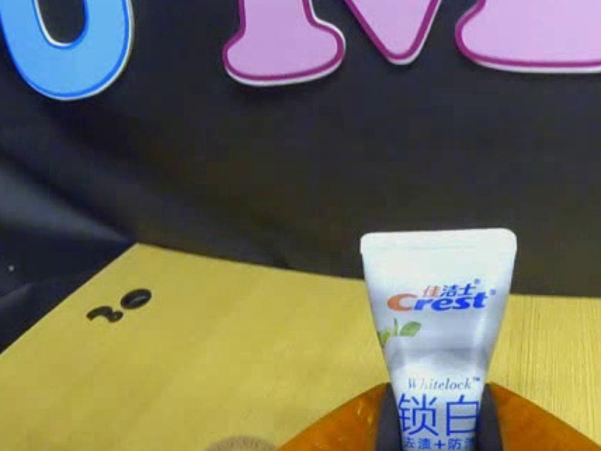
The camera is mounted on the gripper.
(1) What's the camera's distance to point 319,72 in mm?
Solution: 357 mm
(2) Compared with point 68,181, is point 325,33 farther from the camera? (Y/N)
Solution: N
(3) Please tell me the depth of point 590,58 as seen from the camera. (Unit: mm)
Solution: 264 mm
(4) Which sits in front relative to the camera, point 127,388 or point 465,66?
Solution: point 465,66
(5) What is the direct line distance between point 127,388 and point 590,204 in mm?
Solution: 574 mm
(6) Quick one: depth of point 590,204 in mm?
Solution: 359 mm
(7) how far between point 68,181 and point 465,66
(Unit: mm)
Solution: 672 mm
